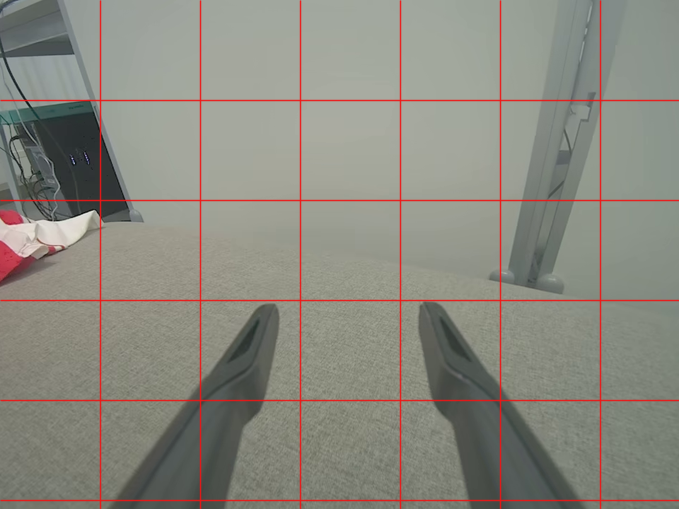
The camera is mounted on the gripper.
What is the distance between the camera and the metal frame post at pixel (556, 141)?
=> ~47.8 cm
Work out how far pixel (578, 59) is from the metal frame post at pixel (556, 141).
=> ~9.7 cm
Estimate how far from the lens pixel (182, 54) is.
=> ~70.3 cm
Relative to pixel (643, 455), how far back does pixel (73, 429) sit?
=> ~2.8 cm
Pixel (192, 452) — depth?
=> ~5.9 cm
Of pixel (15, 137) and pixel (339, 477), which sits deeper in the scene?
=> pixel (15, 137)
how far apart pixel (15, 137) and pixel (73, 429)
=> ~167.4 cm
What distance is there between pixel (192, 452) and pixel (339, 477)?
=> ~10.6 cm
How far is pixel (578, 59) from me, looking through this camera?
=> ~43.6 cm
